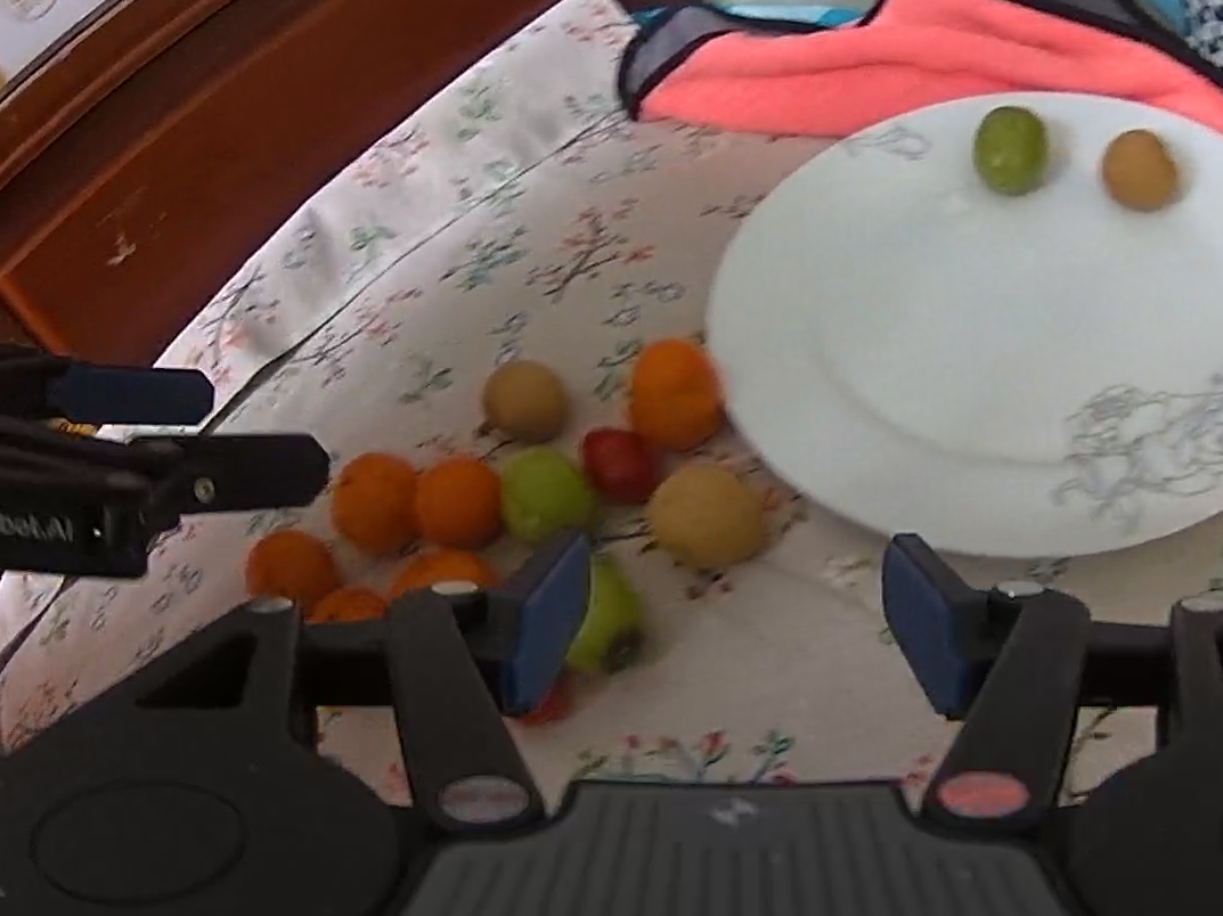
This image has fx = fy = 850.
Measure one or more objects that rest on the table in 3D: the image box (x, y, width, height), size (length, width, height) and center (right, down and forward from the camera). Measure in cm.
orange fruit: [628, 338, 95, 113]; [2.5, 2.4, 3.0]; [2.1, -1.4, 24.8] cm

